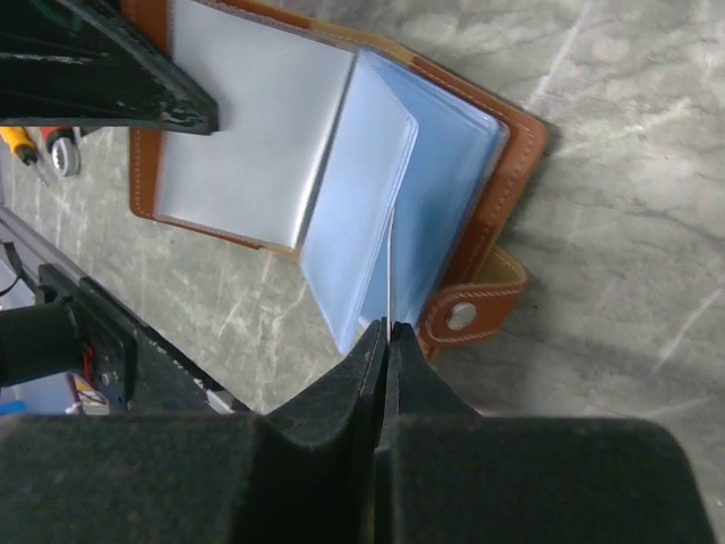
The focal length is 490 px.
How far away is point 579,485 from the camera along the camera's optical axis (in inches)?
1.14

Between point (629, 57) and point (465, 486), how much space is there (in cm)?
13.9

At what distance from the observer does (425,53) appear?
0.175 meters

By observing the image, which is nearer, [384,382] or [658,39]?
[384,382]

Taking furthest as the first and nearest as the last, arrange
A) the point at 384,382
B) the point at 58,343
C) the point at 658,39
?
the point at 58,343, the point at 658,39, the point at 384,382

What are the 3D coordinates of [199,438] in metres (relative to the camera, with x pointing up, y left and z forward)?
(-0.011, 0.011, 0.033)

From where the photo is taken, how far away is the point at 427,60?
0.555ft

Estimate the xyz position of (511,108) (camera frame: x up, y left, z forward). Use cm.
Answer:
(5.0, -4.6, 14.6)

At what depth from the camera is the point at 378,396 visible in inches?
3.55

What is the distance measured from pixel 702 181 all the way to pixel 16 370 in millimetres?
476

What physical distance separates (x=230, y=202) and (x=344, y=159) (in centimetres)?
5.7

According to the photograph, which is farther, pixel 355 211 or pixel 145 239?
pixel 145 239

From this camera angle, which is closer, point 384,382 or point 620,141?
point 384,382

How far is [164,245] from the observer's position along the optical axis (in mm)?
343

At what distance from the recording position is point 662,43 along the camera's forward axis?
122 mm

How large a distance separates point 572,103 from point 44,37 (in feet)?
0.535

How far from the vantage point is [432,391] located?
0.089m

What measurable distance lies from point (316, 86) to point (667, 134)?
4.62 inches

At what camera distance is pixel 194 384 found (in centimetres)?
34.1

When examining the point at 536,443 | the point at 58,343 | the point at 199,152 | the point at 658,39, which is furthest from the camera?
the point at 58,343

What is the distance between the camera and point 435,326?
5.97 inches

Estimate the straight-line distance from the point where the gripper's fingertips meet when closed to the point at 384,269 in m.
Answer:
0.025

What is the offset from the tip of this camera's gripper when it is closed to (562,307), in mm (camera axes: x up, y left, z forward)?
(6, -55, 3)

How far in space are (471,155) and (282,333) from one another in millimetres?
155

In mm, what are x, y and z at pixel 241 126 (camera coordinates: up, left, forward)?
(55, 45, 190)

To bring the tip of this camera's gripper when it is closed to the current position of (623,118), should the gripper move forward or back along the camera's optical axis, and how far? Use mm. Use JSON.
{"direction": "back", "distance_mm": 18}

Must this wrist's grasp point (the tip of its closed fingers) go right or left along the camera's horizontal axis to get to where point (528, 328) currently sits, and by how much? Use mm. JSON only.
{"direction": "right", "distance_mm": 47}
